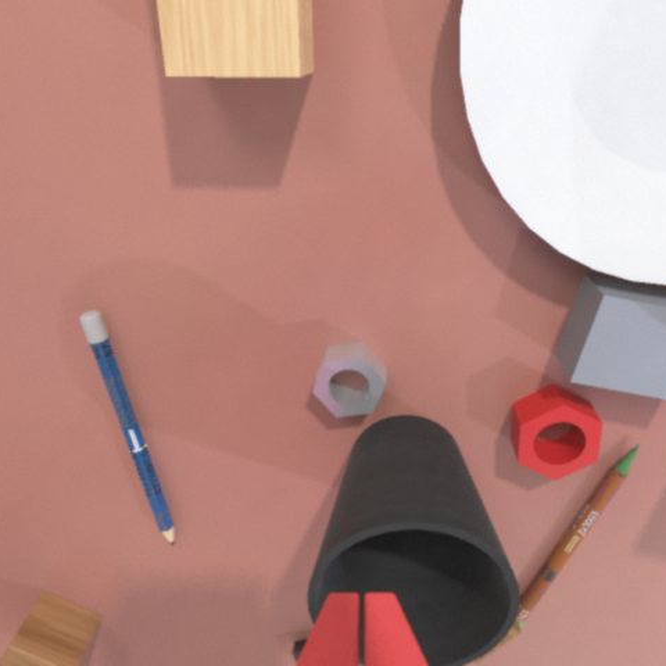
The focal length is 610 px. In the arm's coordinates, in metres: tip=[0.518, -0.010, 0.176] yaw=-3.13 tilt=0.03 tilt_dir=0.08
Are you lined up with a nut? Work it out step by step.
Nut: pixel (344, 396)
Where the gripper would land: (372, 337)
Error right in the picture ≈ -0.011 m
Error up in the picture ≈ -0.024 m
Picture right, in the arm's axes = (cos(yaw), sin(yaw)) = (cos(-3.13), sin(-3.13)) = (-1.000, -0.012)
Picture up, in the arm's axes = (-sin(yaw), cos(yaw)) = (0.012, -1.000)
Move = error right · picture right + error up · picture up = -0.011 · (-1.000, -0.012) + (-0.024) · (0.012, -1.000) = (0.011, 0.024) m
New position = tip + move = (0.518, -0.010) + (0.011, 0.024) = (0.529, 0.014) m
Length of the move = √(0.011² + 0.024²) = 0.026 m
Lined up (within 0.02 m)? 0.026 ≥ 0.02, so no
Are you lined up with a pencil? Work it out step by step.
Pencil: pixel (126, 419)
Where the gripper would land: (372, 337)
Error right in the picture ≈ -0.103 m
Error up in the picture ≈ -0.038 m
Picture right, in the arm's axes = (cos(yaw), sin(yaw)) = (cos(-3.13), sin(-3.13)) = (-1.000, -0.012)
Picture up, in the arm's axes = (-sin(yaw), cos(yaw)) = (0.012, -1.000)
Move = error right · picture right + error up · picture up = -0.103 · (-1.000, -0.012) + (-0.038) · (0.012, -1.000) = (0.103, 0.039) m
New position = tip + move = (0.518, -0.010) + (0.103, 0.039) = (0.621, 0.029) m
Length of the move = √(0.103² + 0.039²) = 0.110 m
Lined up (within 0.02 m)? 0.110 ≥ 0.02, so no
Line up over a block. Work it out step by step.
Block: pixel (645, 340)
Where the gripper would land: (372, 337)
Error right in the picture ≈ 0.098 m
Error up in the picture ≈ 0.011 m
Picture right, in the arm's axes = (cos(yaw), sin(yaw)) = (cos(-3.13), sin(-3.13)) = (-1.000, -0.012)
Picture up, in the arm's axes = (-sin(yaw), cos(yaw)) = (0.012, -1.000)
Move = error right · picture right + error up · picture up = 0.098 · (-1.000, -0.012) + 0.011 · (0.012, -1.000) = (-0.098, -0.012) m
New position = tip + move = (0.518, -0.010) + (-0.098, -0.012) = (0.420, -0.022) m
Length of the move = √((-0.098)² + (-0.012)²) = 0.099 m
Lined up to begin with (within 0.02 m)? 0.099 ≥ 0.02, so no
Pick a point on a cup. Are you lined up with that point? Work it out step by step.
Cup: pixel (418, 565)
Where the gripper would land: (372, 337)
Error right in the picture ≈ 0.020 m
Error up in the picture ≈ -0.087 m
Picture right, in the arm's axes = (cos(yaw), sin(yaw)) = (cos(-3.13), sin(-3.13)) = (-1.000, -0.012)
Picture up, in the arm's axes = (-sin(yaw), cos(yaw)) = (0.012, -1.000)
Move = error right · picture right + error up · picture up = 0.020 · (-1.000, -0.012) + (-0.087) · (0.012, -1.000) = (-0.021, 0.087) m
New position = tip + move = (0.518, -0.010) + (-0.021, 0.087) = (0.497, 0.077) m
Length of the move = √((-0.021)² + 0.087²) = 0.089 m
Lined up (within 0.02 m)? 0.089 ≥ 0.02, so no
